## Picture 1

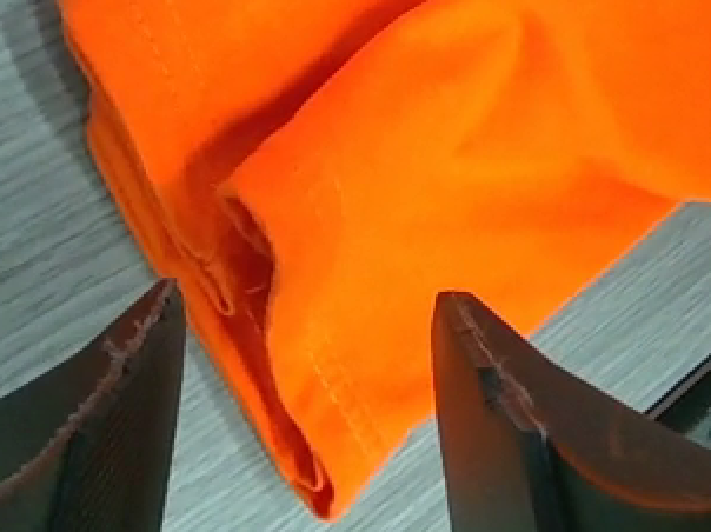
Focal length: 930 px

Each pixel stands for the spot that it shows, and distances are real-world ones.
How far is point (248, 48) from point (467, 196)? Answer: They're about 6.8 cm apart.
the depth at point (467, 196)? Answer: I'd say 21.5 cm.
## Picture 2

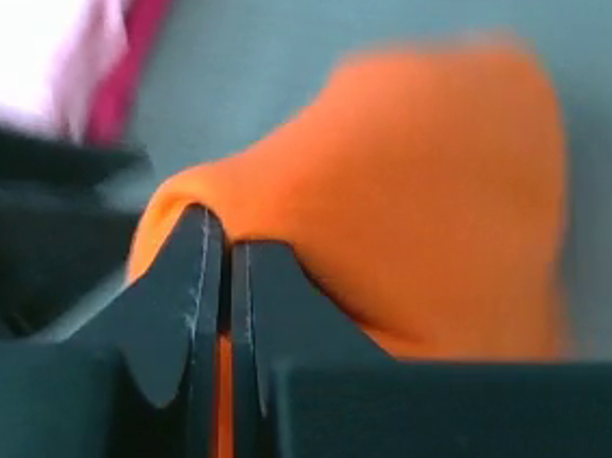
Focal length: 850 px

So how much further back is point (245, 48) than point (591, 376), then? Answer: Roughly 49.4 cm farther from the camera.
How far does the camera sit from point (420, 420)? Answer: Close to 3.4 cm.
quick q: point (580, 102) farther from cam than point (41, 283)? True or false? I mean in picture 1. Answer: True.
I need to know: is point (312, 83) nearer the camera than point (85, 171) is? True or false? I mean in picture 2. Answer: False.
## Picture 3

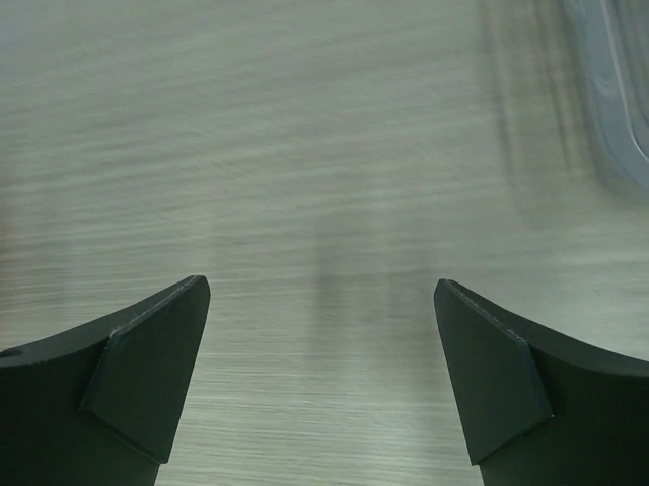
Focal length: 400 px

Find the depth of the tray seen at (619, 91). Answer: Roughly 24.1 cm from the viewpoint.
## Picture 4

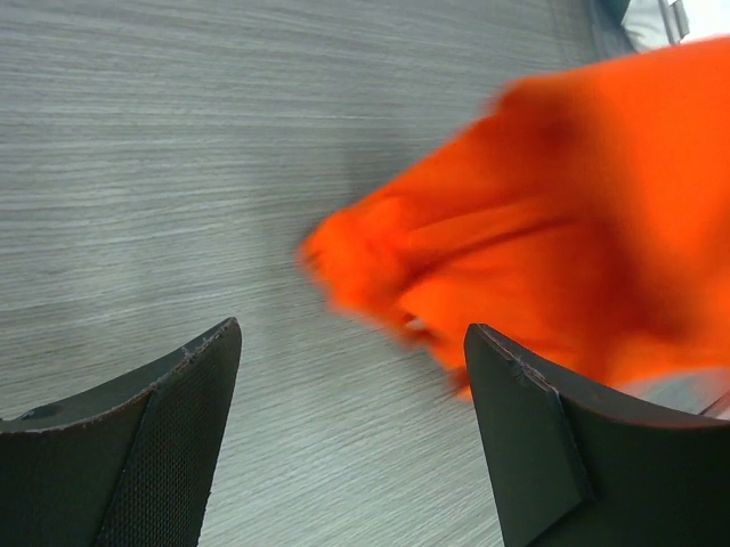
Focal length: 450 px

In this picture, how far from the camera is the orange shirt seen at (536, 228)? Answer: Looks like 20.8 cm.
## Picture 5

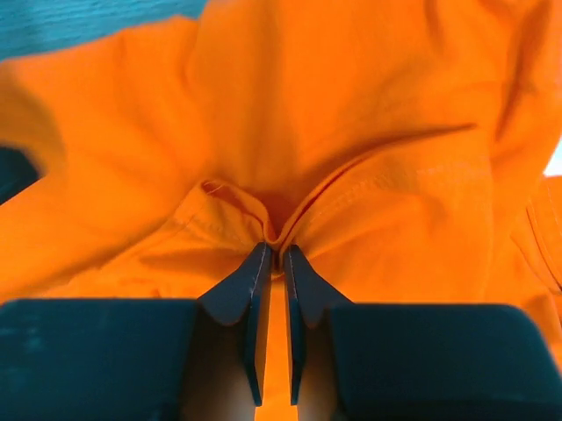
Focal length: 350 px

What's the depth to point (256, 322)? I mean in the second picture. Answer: It's 9.0 cm away.
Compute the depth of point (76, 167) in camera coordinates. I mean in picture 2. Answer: The camera is 41.2 cm from point (76, 167).
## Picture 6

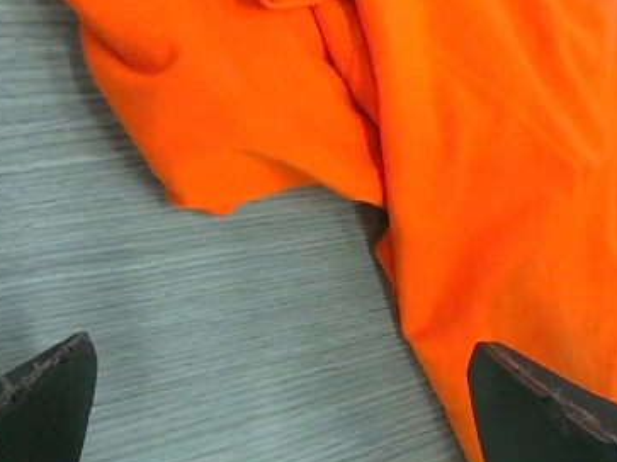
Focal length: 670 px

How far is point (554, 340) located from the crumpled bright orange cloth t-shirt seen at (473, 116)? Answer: That's roughly 10.5 cm.
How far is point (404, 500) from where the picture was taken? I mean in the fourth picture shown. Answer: It's 28.4 cm away.
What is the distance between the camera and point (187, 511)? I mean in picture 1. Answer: Approximately 20.6 cm.
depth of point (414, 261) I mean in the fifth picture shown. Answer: Roughly 15.5 cm.
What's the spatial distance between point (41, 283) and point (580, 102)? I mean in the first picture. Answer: Looks like 12.9 cm.
